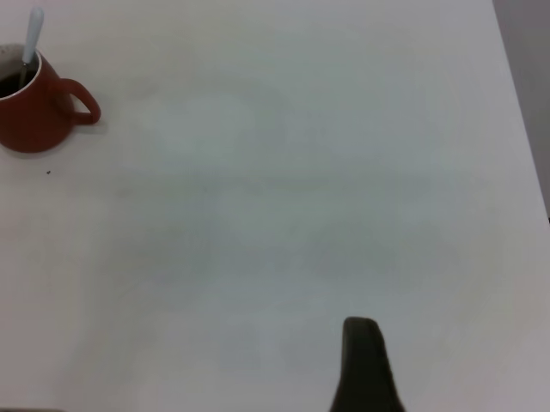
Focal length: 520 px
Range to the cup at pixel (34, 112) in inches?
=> 21.0 in.
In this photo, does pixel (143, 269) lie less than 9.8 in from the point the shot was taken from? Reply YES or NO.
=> NO.
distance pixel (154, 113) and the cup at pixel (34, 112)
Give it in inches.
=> 5.1 in.
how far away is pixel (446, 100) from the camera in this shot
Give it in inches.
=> 24.2 in.
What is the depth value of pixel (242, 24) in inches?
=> 26.9 in.
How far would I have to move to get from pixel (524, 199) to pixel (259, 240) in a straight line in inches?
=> 10.9 in.
